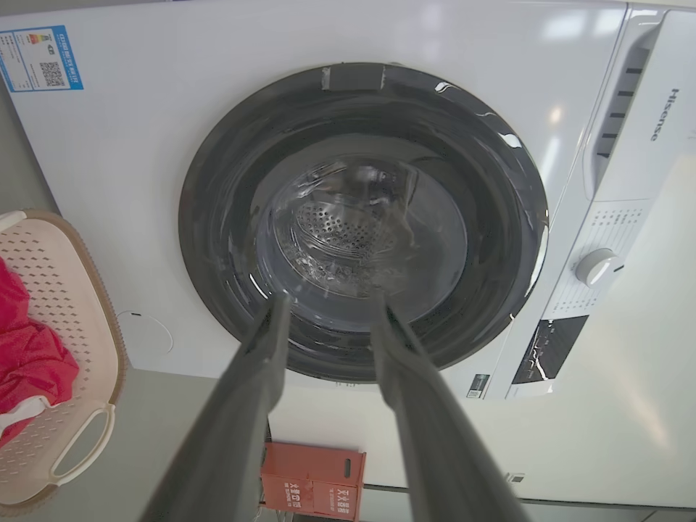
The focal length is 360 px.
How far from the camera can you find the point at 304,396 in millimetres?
1415

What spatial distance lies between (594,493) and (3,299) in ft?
5.386

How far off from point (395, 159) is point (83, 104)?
0.391 metres

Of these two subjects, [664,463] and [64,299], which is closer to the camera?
[64,299]

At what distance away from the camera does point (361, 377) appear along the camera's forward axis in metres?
0.598

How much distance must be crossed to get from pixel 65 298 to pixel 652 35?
2.378 feet

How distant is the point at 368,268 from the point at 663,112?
1.274 feet

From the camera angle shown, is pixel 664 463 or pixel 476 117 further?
pixel 664 463

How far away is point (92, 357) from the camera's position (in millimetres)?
485

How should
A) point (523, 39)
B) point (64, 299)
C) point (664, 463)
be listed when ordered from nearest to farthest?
1. point (523, 39)
2. point (64, 299)
3. point (664, 463)

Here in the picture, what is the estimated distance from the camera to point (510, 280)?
0.470 m

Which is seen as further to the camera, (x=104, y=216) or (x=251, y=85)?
(x=104, y=216)

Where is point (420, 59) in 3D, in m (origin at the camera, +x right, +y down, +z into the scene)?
(0.074, -0.207, 0.356)

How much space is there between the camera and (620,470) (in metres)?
1.087

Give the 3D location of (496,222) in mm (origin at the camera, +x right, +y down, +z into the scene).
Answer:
(181, -48, 436)

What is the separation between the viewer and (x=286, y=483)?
153.7 centimetres

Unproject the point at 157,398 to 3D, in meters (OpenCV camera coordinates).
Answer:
(-0.444, 0.322, 0.810)

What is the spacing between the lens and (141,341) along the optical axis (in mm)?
651

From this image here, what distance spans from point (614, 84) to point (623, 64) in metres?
0.019

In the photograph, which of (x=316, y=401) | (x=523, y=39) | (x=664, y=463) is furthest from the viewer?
(x=316, y=401)

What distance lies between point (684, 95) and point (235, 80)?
472 millimetres

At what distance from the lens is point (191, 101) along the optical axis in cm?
39.8

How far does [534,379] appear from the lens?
0.615 metres
